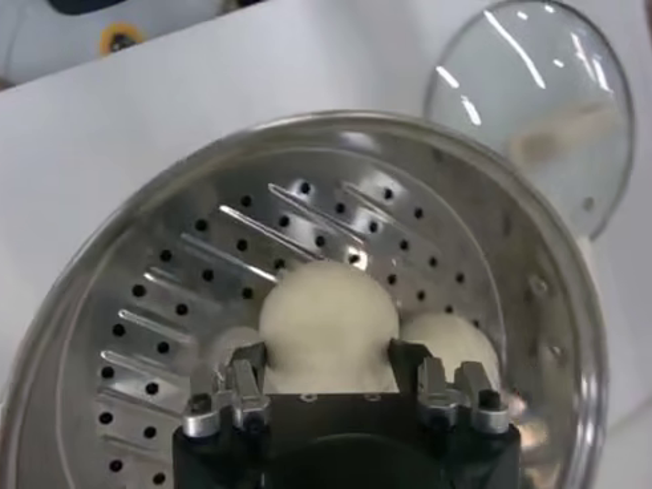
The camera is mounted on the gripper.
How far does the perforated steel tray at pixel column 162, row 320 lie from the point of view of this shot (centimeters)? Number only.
23.2
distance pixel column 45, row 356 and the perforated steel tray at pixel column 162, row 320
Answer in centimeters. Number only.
6.0
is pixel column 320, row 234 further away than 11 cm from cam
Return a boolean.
True
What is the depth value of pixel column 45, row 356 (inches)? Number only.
7.2
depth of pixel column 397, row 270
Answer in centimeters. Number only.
28.1
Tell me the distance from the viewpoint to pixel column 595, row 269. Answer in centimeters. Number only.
54.1
